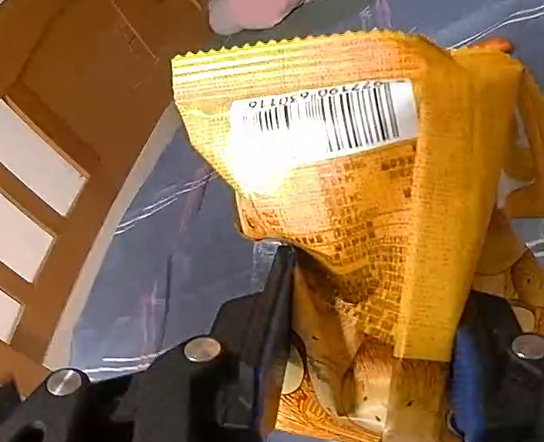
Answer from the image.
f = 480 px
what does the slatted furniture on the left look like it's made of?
brown wood
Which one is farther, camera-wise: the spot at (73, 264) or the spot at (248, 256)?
The spot at (73, 264)
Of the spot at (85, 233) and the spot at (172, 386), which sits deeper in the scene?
The spot at (85, 233)
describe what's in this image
A black two-fingered gripper holds a crinkled yellow-orange snack packet with its barcode showing, above a dark blue-grey cloth with more packaging behind it and brown slatted wood at the left.
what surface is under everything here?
dark blue-grey cloth with pale streaks
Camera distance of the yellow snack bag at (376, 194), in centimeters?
8.5cm
